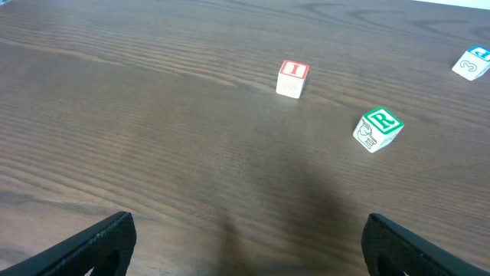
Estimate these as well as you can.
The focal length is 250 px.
the cube seen at 380,126 L/R: right
the cube seen at 380,126 distance from viewpoint (centimetres): 24.1
